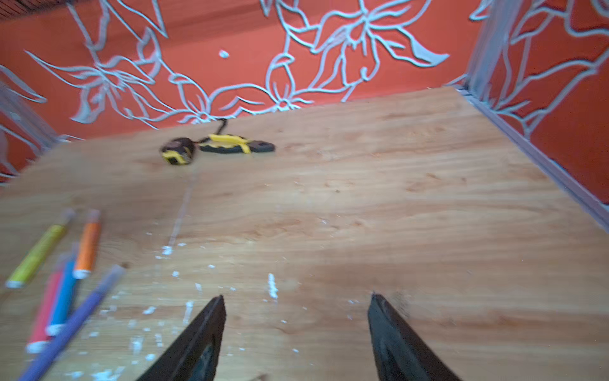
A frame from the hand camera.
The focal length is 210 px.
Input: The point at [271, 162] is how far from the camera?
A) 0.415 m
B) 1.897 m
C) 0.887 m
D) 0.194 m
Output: A
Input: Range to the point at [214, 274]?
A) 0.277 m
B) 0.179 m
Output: A
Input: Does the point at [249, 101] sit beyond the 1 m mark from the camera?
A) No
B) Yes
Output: A
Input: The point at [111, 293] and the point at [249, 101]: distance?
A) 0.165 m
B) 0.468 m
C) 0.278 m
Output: B
